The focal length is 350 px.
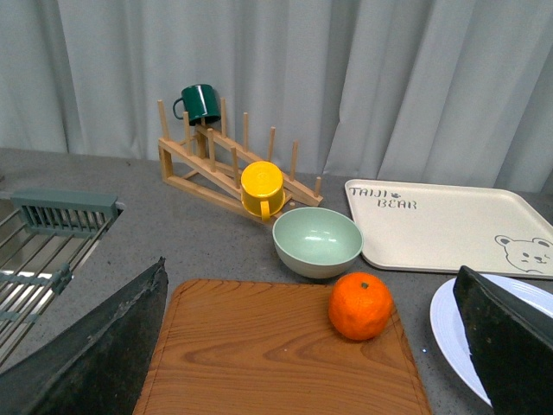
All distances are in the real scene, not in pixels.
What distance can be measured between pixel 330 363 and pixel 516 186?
2.267ft

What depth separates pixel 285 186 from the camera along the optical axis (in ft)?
2.26

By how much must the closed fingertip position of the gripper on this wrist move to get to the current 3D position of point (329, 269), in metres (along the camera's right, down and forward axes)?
(0.062, 0.058, 0.368)

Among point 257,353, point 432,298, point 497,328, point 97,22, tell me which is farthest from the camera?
point 97,22

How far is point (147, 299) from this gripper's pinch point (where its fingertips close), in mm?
45

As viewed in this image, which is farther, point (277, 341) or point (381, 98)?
point (381, 98)

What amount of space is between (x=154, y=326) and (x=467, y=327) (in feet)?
0.27

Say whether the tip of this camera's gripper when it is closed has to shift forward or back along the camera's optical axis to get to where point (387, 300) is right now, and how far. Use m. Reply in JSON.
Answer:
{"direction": "forward", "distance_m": 0.294}

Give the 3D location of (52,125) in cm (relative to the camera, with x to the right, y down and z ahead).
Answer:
(-52.1, -20.2, 79.5)

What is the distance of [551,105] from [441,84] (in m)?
0.25

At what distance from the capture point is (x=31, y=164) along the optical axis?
0.78 meters

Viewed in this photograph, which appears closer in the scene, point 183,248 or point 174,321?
point 174,321

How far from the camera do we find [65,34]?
2.164 feet

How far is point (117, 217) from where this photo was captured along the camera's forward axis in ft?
2.19

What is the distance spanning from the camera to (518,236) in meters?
0.64

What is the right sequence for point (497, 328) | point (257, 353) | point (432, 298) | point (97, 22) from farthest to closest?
point (97, 22) → point (432, 298) → point (257, 353) → point (497, 328)

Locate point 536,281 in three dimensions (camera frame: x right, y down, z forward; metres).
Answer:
(0.415, 0.109, 0.544)

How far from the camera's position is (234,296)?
1.520 feet

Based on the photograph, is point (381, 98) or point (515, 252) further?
point (381, 98)

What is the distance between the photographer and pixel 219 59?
26.99 inches

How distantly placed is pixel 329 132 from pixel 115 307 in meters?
0.72

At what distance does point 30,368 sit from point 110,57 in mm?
779

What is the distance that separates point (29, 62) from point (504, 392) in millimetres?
919

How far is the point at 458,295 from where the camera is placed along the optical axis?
96 millimetres

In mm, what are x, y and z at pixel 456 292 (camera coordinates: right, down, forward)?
(51, 23, 98)

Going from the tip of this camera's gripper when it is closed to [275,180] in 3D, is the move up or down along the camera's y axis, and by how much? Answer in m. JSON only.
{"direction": "up", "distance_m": 0.070}

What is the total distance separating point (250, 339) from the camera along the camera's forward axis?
412mm
